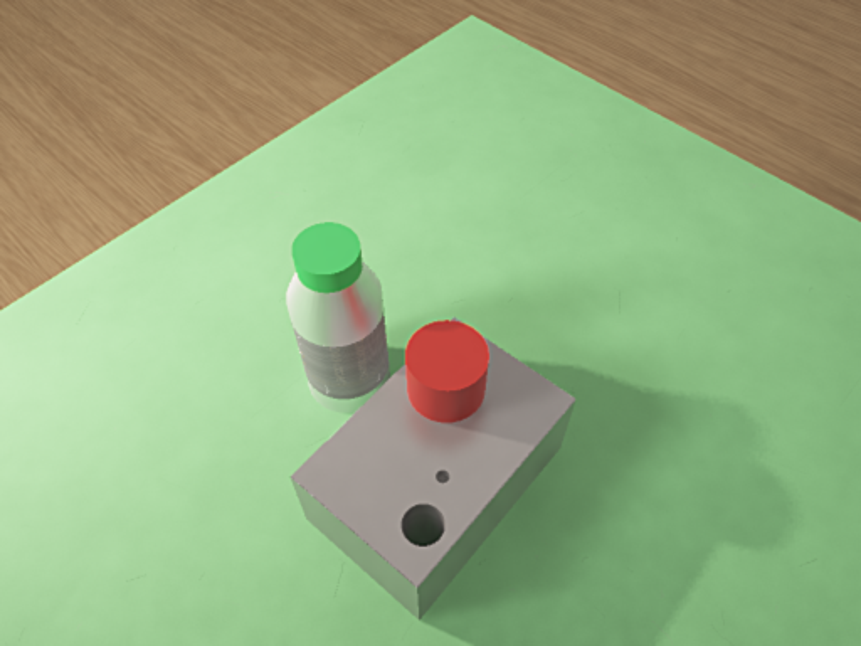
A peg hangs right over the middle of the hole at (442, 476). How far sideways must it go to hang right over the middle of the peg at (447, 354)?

4.4 centimeters

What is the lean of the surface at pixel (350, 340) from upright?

1 degree

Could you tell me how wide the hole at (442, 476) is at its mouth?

0.6 centimeters

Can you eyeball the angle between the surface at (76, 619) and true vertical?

90 degrees

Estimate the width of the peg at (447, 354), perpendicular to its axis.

3.7 centimeters

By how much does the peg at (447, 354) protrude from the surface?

2.9 centimeters

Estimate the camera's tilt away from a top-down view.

35 degrees

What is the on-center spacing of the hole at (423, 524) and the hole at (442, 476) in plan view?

2.3 centimeters

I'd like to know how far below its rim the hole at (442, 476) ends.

0.5 centimeters

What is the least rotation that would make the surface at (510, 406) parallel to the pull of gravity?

90 degrees

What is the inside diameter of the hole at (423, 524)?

1.8 centimeters

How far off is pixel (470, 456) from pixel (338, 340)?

8.0 centimeters

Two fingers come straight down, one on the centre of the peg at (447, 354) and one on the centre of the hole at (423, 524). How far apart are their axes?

6.6 centimeters

